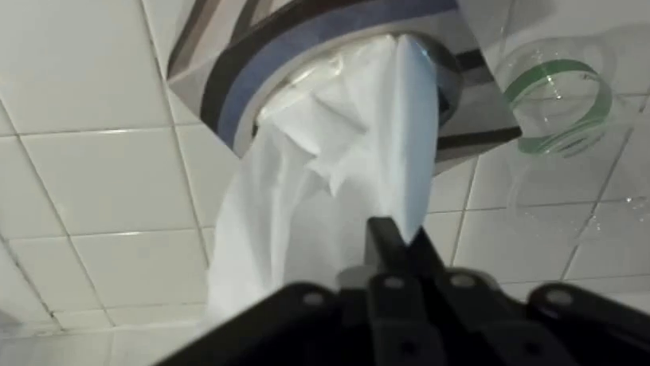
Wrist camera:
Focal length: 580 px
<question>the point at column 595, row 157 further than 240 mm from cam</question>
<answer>yes</answer>
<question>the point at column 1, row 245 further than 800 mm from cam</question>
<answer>no</answer>
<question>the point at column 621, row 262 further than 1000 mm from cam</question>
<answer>no</answer>
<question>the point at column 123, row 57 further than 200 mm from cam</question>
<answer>yes</answer>
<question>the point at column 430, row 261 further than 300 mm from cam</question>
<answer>no</answer>
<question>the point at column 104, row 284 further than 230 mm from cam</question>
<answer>yes</answer>
